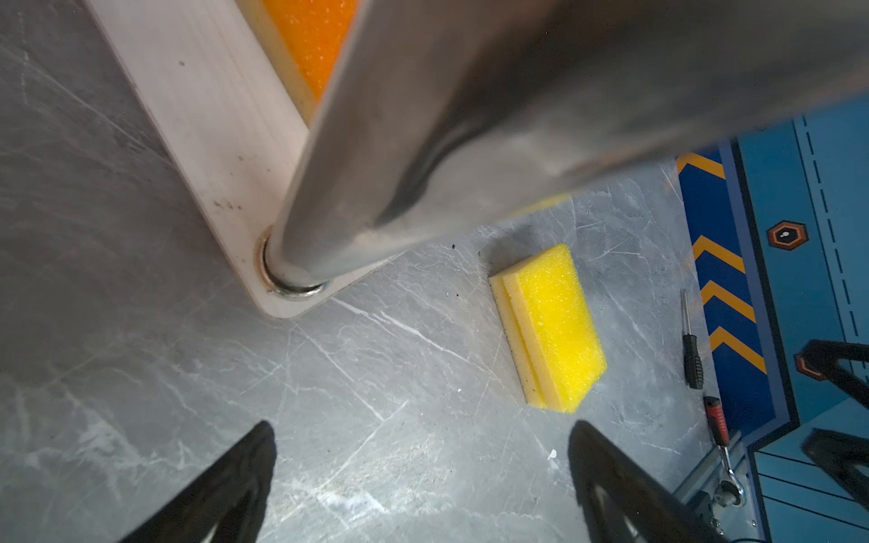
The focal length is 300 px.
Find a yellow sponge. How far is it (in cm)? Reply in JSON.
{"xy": [544, 311], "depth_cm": 24.6}
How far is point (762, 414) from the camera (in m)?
0.544
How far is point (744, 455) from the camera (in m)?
0.567
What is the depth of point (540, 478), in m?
0.277
